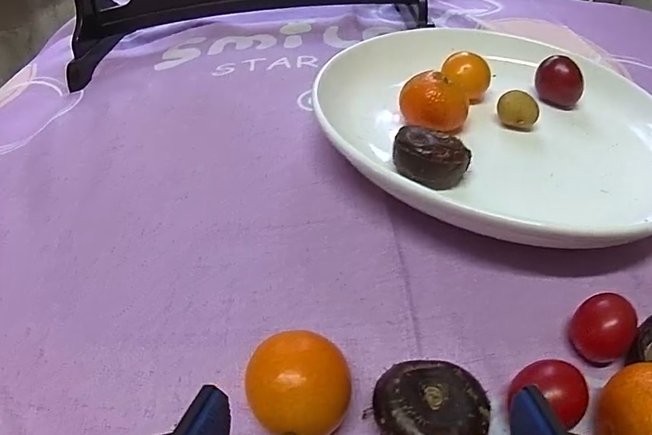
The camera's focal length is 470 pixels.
Width-wise, the orange seen at x=298, y=379 comes in at 3.6 centimetres.
Between the purple cloth and the tangerine seen at x=432, y=99, the one closer to the camera is the purple cloth.
The z-distance from the camera to the orange seen at x=298, y=379 is 14.5 centimetres.
The direct distance between the orange seen at x=298, y=379 and the purple cloth seen at x=100, y=253 works out to 14.6 centimetres.
